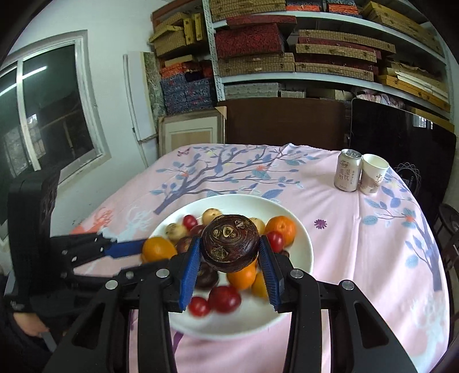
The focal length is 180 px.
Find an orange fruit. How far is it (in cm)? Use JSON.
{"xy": [283, 224], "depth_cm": 24.6}
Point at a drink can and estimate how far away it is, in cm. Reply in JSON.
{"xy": [346, 176], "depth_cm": 34.3}
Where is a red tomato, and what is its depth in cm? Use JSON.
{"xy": [225, 299], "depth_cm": 17.4}
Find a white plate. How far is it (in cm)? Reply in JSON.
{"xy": [255, 314], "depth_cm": 17.8}
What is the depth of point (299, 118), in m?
1.000
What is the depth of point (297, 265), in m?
0.217
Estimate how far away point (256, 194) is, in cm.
40.1
